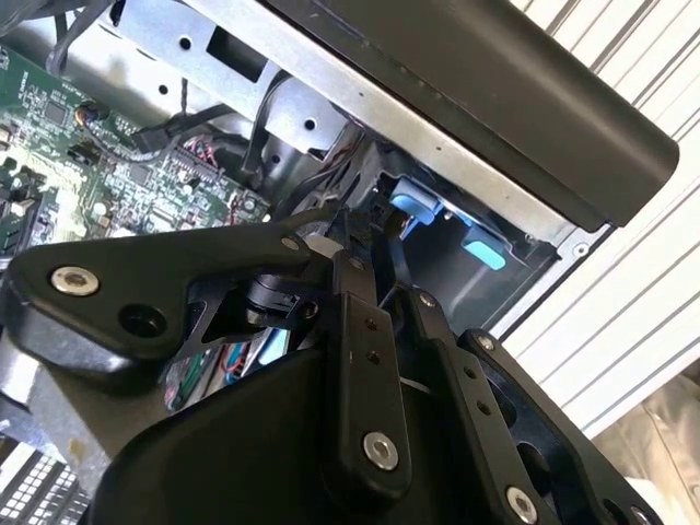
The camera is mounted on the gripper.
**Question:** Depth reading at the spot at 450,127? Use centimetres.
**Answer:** 12.8

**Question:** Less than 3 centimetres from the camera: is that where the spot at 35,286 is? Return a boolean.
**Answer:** false

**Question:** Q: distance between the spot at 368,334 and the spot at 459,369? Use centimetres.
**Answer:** 2.1

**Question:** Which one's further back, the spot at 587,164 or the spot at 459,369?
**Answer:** spot at 587,164

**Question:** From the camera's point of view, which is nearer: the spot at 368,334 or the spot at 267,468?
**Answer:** spot at 267,468

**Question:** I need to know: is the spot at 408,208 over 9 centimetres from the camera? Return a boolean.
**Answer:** true

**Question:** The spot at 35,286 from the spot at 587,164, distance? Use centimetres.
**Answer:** 14.1

